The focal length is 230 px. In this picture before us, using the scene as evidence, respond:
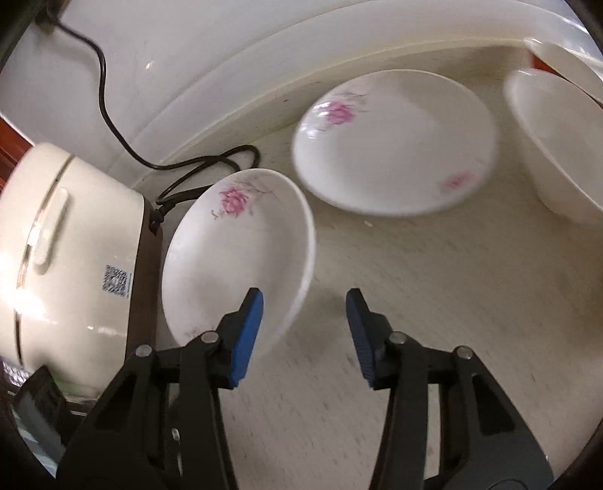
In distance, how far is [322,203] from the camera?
0.178 metres

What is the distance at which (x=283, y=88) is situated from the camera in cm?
16.8

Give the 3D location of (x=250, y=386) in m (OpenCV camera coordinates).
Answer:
(-0.038, 0.104, 0.138)

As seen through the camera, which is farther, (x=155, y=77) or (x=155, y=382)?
(x=155, y=77)

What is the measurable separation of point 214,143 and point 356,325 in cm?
23.1

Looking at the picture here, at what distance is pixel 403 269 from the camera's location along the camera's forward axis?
0.428ft

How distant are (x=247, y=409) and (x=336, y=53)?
0.275 m

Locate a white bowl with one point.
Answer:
(558, 151)

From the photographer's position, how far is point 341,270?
0.149m

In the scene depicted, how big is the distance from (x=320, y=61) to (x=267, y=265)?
0.532 ft

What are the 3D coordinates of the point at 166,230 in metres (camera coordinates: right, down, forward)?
(-0.184, -0.013, 0.270)

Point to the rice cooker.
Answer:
(64,264)

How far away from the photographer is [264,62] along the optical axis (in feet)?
0.480

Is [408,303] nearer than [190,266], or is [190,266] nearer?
[408,303]

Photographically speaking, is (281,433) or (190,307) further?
(190,307)

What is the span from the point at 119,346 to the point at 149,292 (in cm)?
7.4

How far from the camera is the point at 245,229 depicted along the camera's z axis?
0.558 feet

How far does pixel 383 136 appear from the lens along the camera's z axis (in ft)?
0.534

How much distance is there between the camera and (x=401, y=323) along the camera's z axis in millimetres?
118
